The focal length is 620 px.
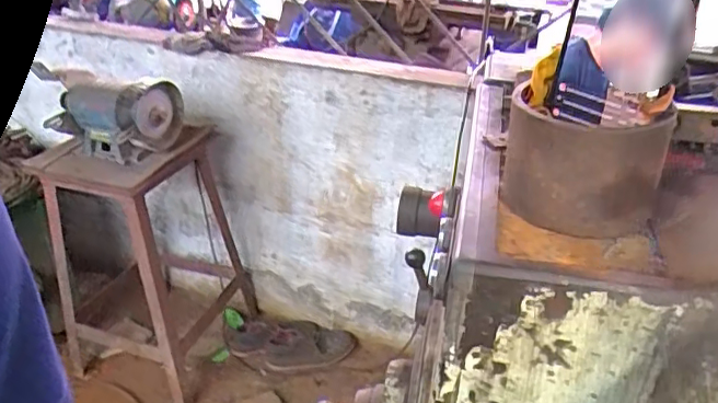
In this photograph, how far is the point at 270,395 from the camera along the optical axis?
6.442 feet

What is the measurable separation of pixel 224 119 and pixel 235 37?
30.5 centimetres

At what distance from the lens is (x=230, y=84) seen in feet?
6.671

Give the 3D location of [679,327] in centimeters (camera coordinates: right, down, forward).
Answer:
(19.8, 7.8, 38.7)

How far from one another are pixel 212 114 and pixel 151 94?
1.361 ft

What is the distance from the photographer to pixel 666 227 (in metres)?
0.441

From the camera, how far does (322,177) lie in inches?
78.64

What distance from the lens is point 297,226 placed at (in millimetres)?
2120

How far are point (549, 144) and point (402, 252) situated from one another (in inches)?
60.87

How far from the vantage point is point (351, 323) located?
2.149 m

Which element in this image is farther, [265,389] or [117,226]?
[117,226]

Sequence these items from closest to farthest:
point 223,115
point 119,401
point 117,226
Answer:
point 119,401 → point 223,115 → point 117,226

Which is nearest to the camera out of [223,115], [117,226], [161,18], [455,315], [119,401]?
[455,315]

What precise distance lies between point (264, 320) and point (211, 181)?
543 mm

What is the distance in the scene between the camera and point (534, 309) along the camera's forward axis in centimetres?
40.7

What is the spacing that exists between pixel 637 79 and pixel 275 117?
63.82 inches

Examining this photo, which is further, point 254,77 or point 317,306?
point 317,306

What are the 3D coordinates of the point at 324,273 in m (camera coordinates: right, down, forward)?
(-0.118, 0.245, 2.136)

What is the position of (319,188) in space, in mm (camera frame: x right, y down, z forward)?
(-129, -41, 2018)

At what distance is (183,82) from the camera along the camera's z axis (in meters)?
2.036

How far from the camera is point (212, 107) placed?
207.7 centimetres

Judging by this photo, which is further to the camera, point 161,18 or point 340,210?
point 161,18

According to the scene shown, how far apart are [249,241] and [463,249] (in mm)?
1843
